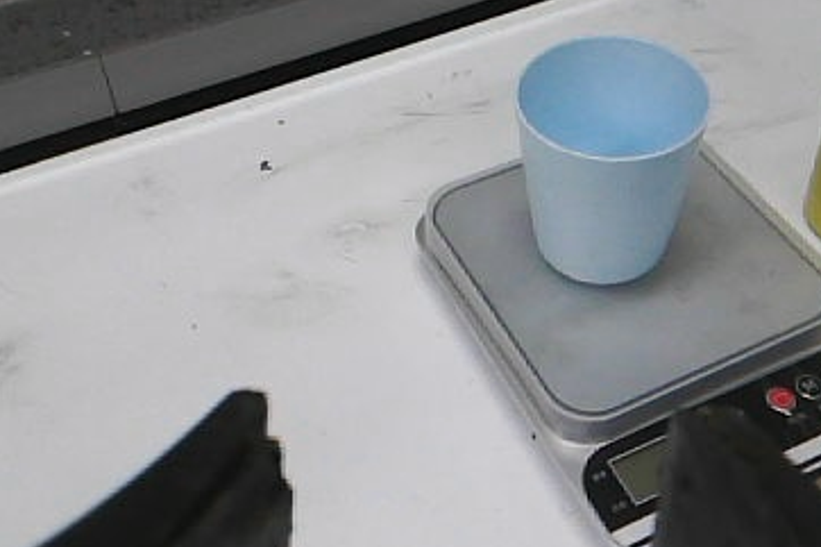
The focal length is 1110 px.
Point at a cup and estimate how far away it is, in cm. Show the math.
Position in the image: (613, 107)
Edge pixels: (613, 37), (613, 282)
Size in pixels = 282 - 37 = 245 px
Real size ≈ 9.9 cm
Depth = focal length · real size / size in pixels = 1110 · 9.9 / 245 = 44.9 cm
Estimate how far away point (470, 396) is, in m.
0.470
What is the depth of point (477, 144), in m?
0.586
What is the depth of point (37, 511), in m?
0.435
